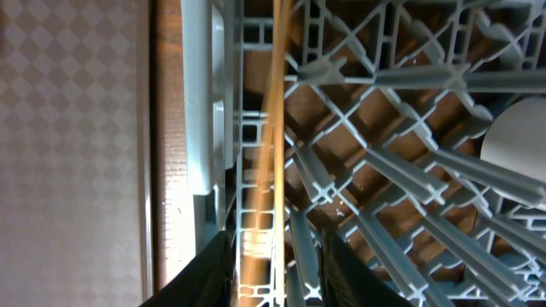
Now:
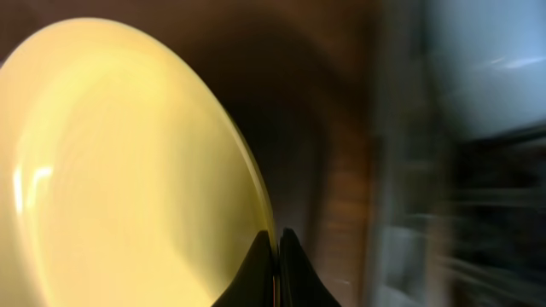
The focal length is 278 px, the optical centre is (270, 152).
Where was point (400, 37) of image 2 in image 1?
out of view
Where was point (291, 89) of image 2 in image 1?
out of view
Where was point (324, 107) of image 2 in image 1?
out of view
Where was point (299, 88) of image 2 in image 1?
out of view
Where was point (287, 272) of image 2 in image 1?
on the gripper
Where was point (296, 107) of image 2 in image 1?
out of view
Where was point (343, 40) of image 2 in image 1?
out of view
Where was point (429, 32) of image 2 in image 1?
out of view
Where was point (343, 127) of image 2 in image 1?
out of view
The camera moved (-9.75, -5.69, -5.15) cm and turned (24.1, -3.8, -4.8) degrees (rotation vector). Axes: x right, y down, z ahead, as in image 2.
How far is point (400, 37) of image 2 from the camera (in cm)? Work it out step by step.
Match in image 1: out of view, so can't triangulate
Depth by eye ~ 28.5 cm
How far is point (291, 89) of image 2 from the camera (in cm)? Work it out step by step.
Match in image 1: out of view, so can't triangulate
Depth by eye ~ 28.9 cm
